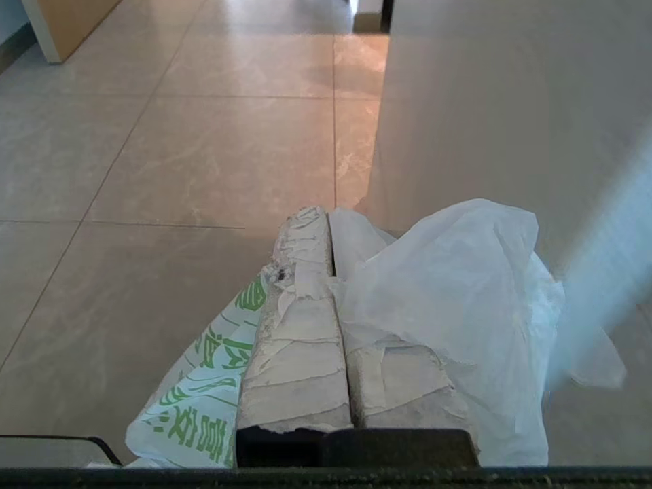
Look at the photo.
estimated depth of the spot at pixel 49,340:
31 inches
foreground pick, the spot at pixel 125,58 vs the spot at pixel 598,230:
The spot at pixel 598,230
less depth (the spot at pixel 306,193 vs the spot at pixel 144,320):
The spot at pixel 144,320
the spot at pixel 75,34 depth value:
64 inches
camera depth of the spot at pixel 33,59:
62 inches
